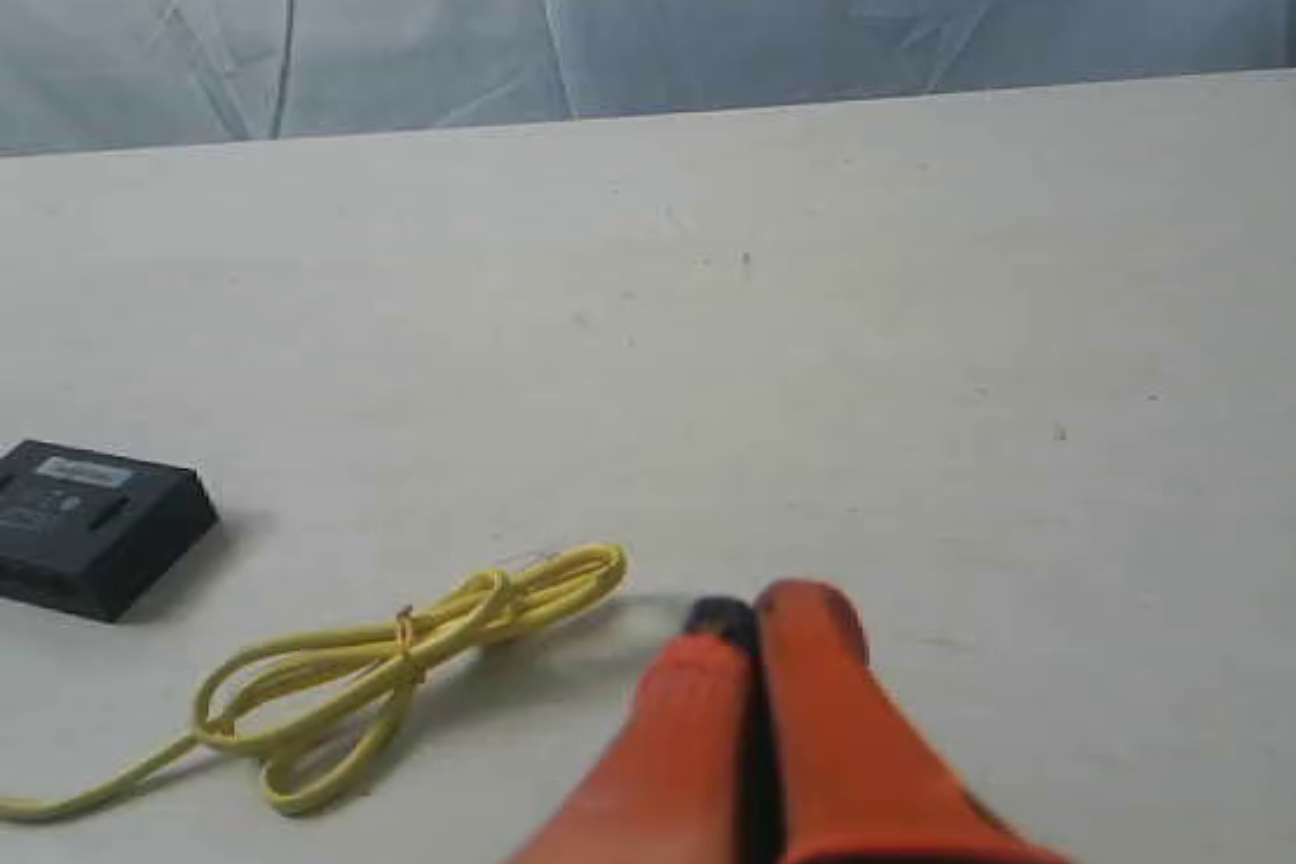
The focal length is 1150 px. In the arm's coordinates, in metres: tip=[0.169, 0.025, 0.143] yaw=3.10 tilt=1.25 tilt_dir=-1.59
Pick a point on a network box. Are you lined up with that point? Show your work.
Network box: pixel (92, 530)
Where the gripper would land if it went straight down: below the picture
Gap right in the picture ≈ -0.229 m
Gap up in the picture ≈ 0.199 m
Picture right, in the arm's axes = (cos(yaw), sin(yaw)) = (cos(3.10), sin(3.10)) = (-0.999, 0.042)
Picture up, in the arm's axes = (-sin(yaw), cos(yaw)) = (-0.042, -0.999)
Move = gap right * picture right + gap up * picture up = -0.229 * (-0.999, 0.042) + 0.199 * (-0.042, -0.999) = (0.220, -0.208) m
New position = tip + move = (0.169, 0.025) + (0.220, -0.208) = (0.389, -0.183) m
Length of the move = sqrt(0.220^2 + (-0.208)^2) = 0.303 m
Lined up (within 0.02 m)? 0.303 >= 0.02, so no
